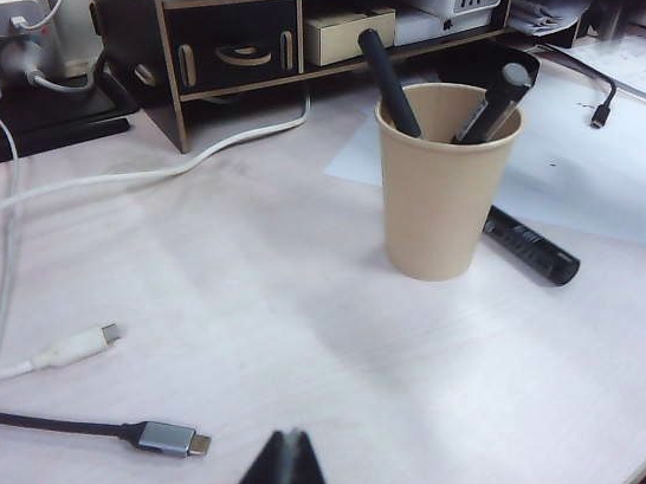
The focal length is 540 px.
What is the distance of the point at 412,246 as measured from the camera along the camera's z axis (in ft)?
0.967

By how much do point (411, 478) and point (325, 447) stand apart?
37 millimetres

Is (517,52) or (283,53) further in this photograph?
(517,52)

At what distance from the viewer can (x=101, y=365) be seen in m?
0.261

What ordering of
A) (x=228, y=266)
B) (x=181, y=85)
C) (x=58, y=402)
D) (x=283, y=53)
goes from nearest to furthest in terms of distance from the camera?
(x=58, y=402), (x=228, y=266), (x=181, y=85), (x=283, y=53)

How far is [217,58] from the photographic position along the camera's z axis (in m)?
0.394

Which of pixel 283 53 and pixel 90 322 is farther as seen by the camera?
pixel 283 53

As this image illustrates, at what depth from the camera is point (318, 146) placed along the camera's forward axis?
43.4 cm

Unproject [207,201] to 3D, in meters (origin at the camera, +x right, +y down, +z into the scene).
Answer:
(-0.079, -0.028, 0.370)

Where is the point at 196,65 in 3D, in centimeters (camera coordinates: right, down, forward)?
(-9.0, -12.7, 38.9)

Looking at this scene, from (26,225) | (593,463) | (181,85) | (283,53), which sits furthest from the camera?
(283,53)

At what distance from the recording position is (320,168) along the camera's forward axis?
0.405 m

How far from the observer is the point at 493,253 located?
0.326 m

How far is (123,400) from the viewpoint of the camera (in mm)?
246

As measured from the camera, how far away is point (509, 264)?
0.317 metres

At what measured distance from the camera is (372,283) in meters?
0.305

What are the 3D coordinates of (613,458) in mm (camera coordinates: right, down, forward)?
(121, 90, 221)

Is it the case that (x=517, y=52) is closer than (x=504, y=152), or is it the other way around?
(x=504, y=152)

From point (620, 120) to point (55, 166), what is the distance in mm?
471

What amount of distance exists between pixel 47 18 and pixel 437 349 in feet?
1.304

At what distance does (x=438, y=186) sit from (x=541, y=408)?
112mm

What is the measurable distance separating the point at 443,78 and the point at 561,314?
322 mm

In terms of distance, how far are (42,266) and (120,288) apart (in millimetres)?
52
